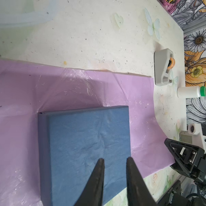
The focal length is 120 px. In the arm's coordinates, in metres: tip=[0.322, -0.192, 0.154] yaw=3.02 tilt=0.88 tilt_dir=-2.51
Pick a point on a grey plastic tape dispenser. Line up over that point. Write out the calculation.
Grey plastic tape dispenser: pixel (162, 68)
Where the gripper would land: (78, 147)
Error right in the image: about 0.318 m
Error up in the image: about 0.180 m
Image right, in the arm's axes = (cos(yaw), sin(yaw)) = (cos(3.02), sin(3.02)) = (-0.993, 0.121)
Image up, in the arm's axes = (-sin(yaw), cos(yaw)) = (-0.121, -0.993)
Move = error right * image right + error up * image up = 0.318 * (-0.993, 0.121) + 0.180 * (-0.121, -0.993) = (-0.338, -0.140) m
Target = tip + move = (0.322, -0.192) + (-0.338, -0.140) = (-0.016, -0.332) m
Distance to move = sqrt((-0.338)^2 + (-0.140)^2) = 0.366 m
Lined up already (within 0.02 m)? 0.366 >= 0.02, so no
